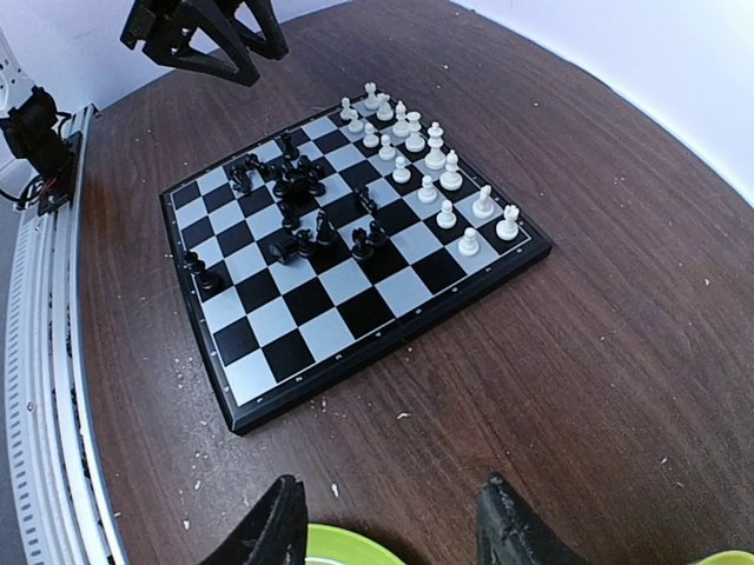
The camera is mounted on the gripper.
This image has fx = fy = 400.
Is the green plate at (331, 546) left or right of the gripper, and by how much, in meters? 0.034 meters to the left
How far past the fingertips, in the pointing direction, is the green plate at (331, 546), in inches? 2.5 inches
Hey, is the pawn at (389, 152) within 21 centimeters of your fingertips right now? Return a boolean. False
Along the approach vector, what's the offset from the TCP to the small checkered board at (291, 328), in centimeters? 18.5 centimeters
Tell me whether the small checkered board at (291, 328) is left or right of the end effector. Left
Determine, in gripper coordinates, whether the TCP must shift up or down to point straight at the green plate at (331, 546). Down
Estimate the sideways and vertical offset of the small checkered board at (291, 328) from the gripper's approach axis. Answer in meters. 0.069 meters to the left and 0.061 meters down
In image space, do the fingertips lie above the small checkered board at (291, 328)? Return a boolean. False
